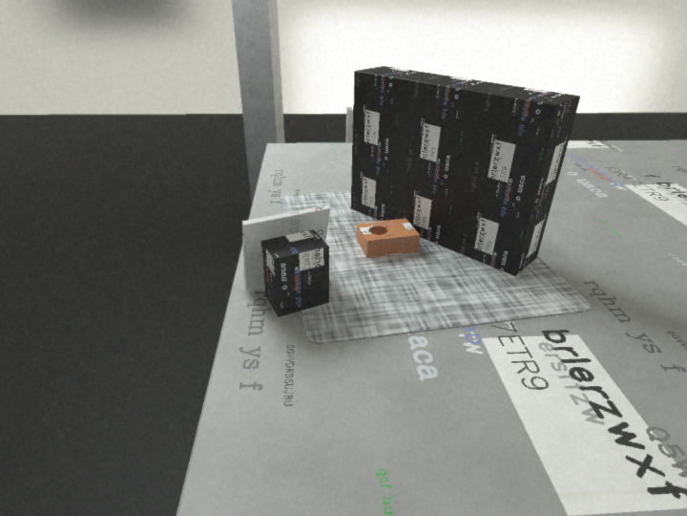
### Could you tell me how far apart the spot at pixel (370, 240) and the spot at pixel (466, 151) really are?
~14.3 cm

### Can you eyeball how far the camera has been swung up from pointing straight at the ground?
~59 deg

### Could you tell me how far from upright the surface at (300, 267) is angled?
~0 deg

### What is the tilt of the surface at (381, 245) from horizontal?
~89 deg

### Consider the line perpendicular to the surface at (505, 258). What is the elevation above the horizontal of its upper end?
~0 deg

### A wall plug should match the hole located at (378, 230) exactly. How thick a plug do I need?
~2.3 cm

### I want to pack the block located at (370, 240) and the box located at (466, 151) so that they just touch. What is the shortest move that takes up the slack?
~0.7 cm

